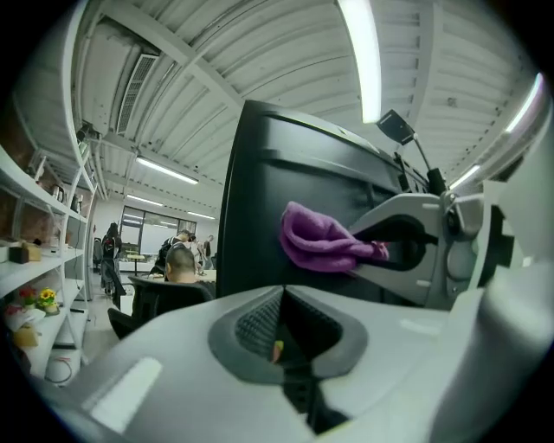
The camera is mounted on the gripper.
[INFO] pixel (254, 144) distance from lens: 217mm
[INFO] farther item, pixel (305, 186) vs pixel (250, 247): pixel (305, 186)
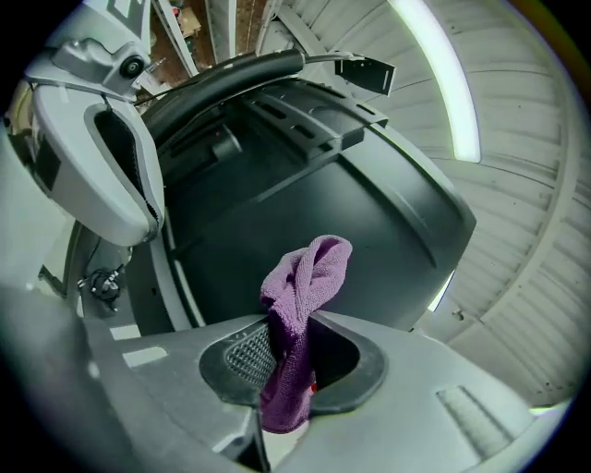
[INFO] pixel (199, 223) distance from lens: 196mm
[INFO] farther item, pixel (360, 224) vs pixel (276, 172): pixel (276, 172)
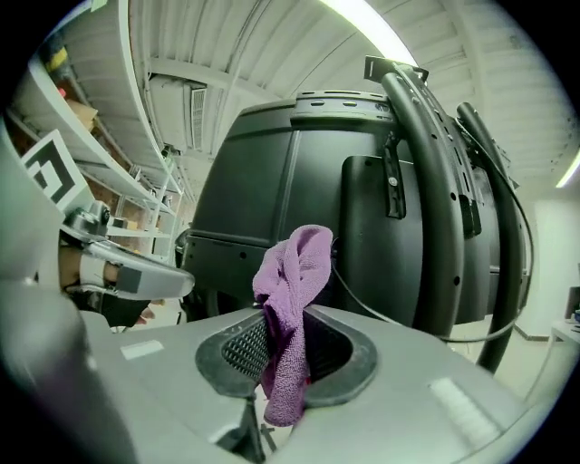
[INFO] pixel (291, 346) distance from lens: 84mm
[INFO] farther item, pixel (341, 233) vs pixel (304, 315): pixel (341, 233)
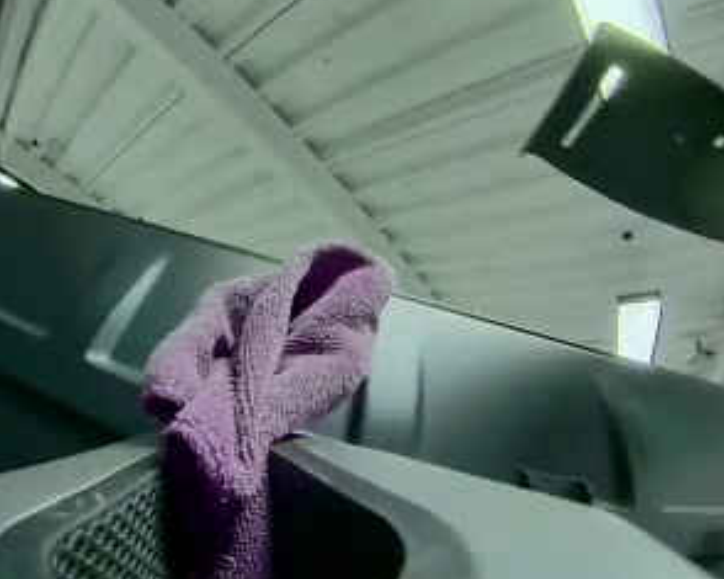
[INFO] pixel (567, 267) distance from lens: 2179mm
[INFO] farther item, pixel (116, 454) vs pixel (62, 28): pixel (62, 28)
